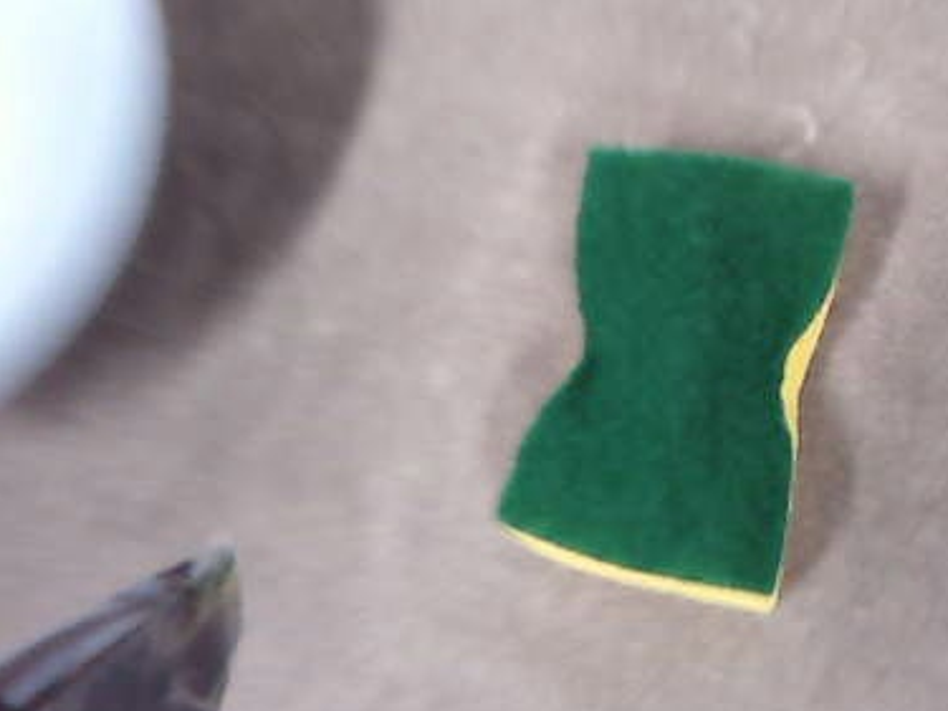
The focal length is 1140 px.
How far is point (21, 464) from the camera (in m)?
0.33
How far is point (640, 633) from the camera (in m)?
0.28
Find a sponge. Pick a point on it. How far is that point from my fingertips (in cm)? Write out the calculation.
Where the fingertips would meet: at (620, 576), depth ~ 13.4 cm
Sponge: at (678, 368), depth ~ 26.0 cm
Forward = object depth - fingertip depth = 26.0 - 13.4 = 12.6 cm
Right of the fingertips ~ 1.3 cm
Down from the fingertips ~ -2.3 cm
Straight-line distance = sqrt(forward**2 + right**2 + down**2) = sqrt(12.6**2 + 1.3**2 + (-2.3)**2) = 12.9 cm
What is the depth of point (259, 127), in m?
0.34
